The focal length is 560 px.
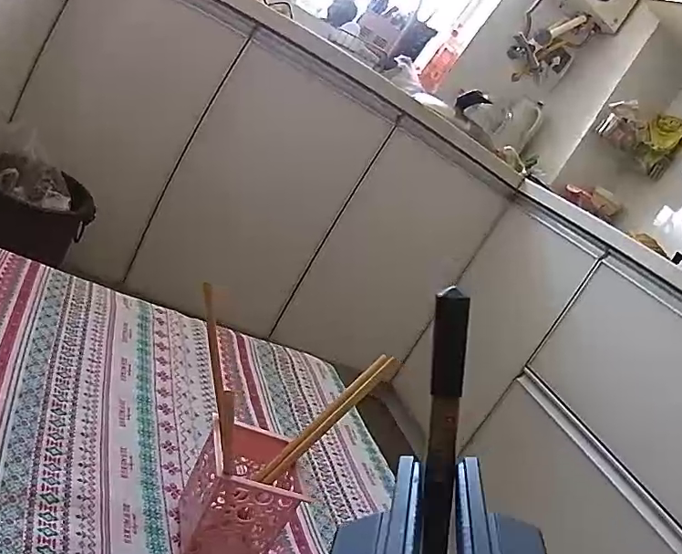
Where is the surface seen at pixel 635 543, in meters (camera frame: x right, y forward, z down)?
(0.506, 0.807, 0.464)

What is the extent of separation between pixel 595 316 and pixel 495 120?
37.24 inches

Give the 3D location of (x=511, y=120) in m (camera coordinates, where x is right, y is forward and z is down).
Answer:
(0.561, 1.815, -0.546)

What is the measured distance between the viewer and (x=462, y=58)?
179.4cm

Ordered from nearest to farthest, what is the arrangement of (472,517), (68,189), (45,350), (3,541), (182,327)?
1. (472,517)
2. (3,541)
3. (45,350)
4. (182,327)
5. (68,189)

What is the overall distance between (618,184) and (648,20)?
620 mm

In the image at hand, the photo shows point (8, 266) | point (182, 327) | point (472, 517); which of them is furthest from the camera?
point (182, 327)

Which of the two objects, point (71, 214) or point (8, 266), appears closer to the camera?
point (8, 266)

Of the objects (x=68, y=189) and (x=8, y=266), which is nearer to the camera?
(x=8, y=266)

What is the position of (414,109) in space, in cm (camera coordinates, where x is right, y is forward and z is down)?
(16.0, 126.9, -39.1)

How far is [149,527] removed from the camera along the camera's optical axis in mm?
410

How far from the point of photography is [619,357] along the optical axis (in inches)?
39.26

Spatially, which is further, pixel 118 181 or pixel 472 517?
pixel 118 181

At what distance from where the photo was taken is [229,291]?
4.371 ft

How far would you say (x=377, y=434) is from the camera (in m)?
1.429

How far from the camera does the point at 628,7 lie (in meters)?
1.675

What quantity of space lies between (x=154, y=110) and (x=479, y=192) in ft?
2.683

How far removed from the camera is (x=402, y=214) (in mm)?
1379

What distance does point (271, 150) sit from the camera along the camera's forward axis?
3.989 ft

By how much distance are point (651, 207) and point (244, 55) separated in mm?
1358

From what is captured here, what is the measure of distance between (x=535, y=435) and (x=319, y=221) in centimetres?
68.7

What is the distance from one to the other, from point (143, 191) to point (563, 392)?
3.242 feet

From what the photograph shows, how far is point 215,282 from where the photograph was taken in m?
1.311
